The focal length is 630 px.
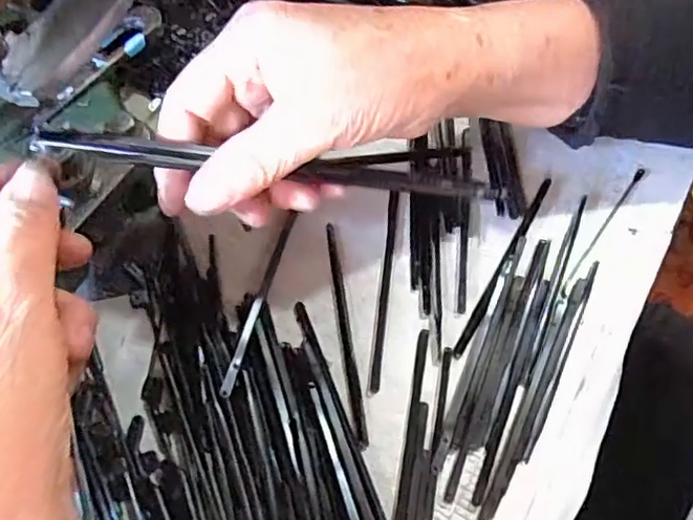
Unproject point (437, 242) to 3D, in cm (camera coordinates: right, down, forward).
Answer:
(4.2, -0.8, 28.7)

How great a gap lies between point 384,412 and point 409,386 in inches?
0.58

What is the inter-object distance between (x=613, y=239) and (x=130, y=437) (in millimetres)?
225

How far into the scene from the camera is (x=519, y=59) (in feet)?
0.77

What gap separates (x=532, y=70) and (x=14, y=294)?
19.2cm

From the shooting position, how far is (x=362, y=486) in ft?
0.78

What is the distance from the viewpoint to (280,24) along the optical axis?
0.727 feet

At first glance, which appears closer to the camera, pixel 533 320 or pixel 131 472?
pixel 131 472

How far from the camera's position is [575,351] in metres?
0.26

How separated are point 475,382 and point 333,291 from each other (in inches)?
2.79

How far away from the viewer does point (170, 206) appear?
9.42 inches

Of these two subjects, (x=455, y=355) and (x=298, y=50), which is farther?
(x=455, y=355)

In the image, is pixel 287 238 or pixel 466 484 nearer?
pixel 466 484

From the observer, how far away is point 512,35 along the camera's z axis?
0.23 metres

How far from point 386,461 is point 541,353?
7.8cm

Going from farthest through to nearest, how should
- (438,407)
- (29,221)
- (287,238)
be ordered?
(287,238) > (438,407) > (29,221)

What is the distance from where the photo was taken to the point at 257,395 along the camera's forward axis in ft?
0.81

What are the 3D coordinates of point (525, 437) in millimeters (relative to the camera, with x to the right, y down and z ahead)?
(69, 69, 242)

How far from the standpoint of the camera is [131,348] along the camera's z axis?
26.4cm

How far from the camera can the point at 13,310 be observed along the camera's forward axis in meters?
0.17

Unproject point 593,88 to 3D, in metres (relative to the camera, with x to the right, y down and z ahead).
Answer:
(0.101, -0.070, 0.256)

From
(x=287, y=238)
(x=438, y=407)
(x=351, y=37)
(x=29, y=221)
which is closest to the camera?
(x=29, y=221)

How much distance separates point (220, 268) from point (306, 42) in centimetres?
10.8
